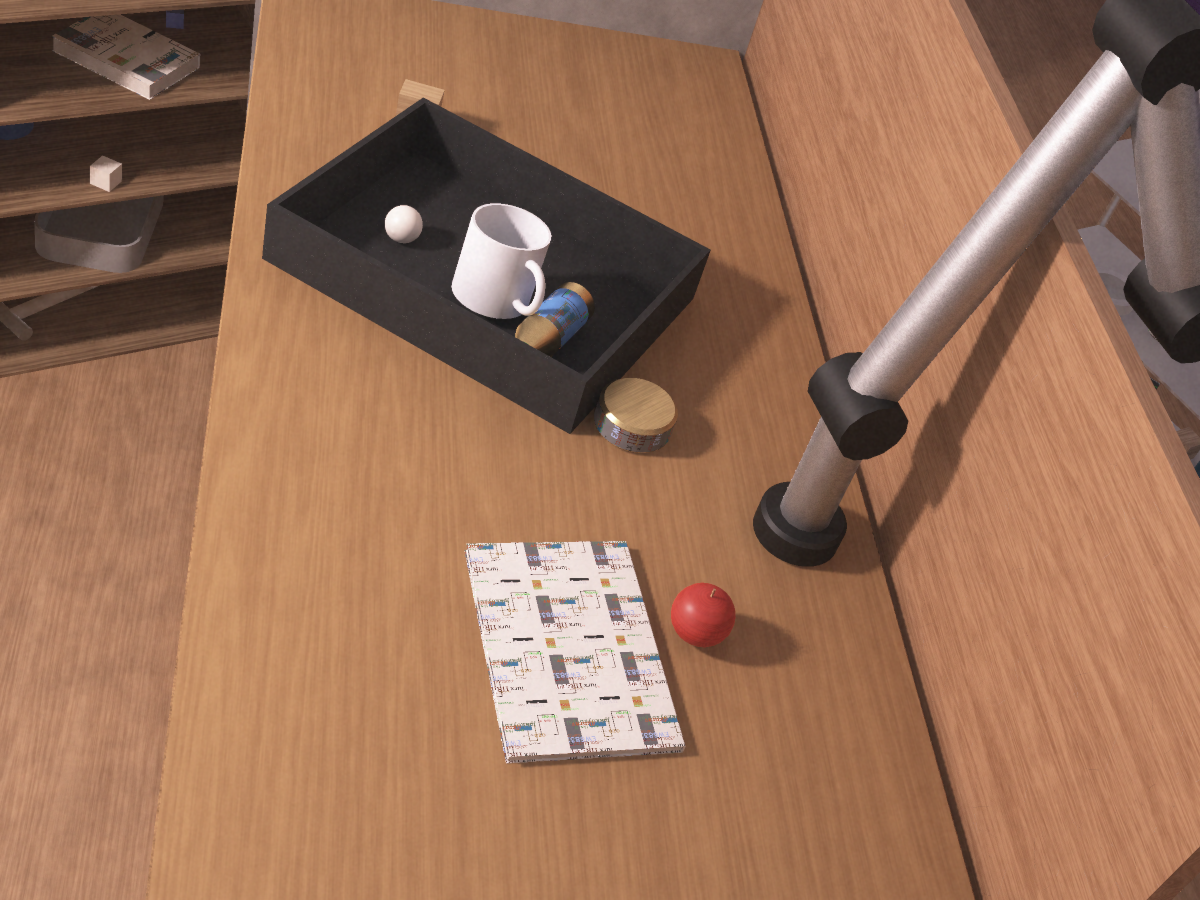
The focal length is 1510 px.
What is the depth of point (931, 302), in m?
1.327
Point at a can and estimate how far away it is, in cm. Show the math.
Position in the image: (635, 415)
Endpoints: (598, 403), (673, 428)
Size in pixels = √((673 - 598)² + (428 - 403)²) = 79 px
Physical size ≈ 8.2 cm
Distance from the camera = focal length · physical size / size in pixels = 1510 · 8.2 / 79 = 156.7 cm
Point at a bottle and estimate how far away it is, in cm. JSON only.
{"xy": [557, 318], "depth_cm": 162.6}
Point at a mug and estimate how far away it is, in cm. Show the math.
Position in the image: (500, 267)
Endpoints: (462, 250), (543, 274)
Size in pixels = √((543 - 462)² + (274 - 250)²) = 84 px
Physical size ≈ 9.4 cm
Distance from the camera = focal length · physical size / size in pixels = 1510 · 9.4 / 84 = 169.0 cm
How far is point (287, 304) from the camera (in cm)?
161.9
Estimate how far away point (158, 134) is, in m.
2.636
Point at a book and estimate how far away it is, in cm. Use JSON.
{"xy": [570, 652], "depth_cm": 136.8}
